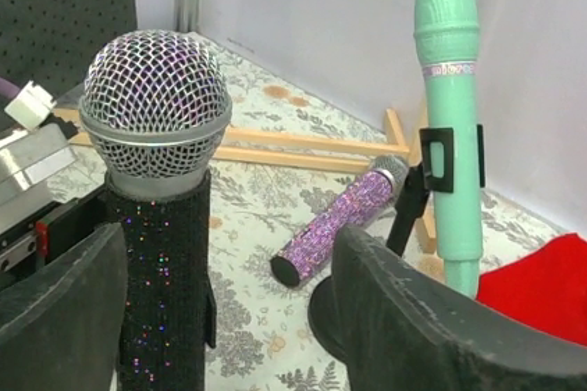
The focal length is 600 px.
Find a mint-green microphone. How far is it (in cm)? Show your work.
Location: (444, 11)
Endpoints: (422, 137), (481, 135)
Size in the image = sqrt((481 - 422)^2 + (137 - 135)^2) = 59 px
Real size: about 3.9 cm
Depth = focal length * real size / size in the image = 600 * 3.9 / 59 = 39.7 cm
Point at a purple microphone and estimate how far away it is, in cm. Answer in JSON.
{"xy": [366, 196], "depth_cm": 65.2}
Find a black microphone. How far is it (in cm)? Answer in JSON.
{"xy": [153, 106], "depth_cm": 19.5}
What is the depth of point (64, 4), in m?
0.713
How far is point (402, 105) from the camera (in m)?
0.830
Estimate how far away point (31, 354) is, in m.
0.079
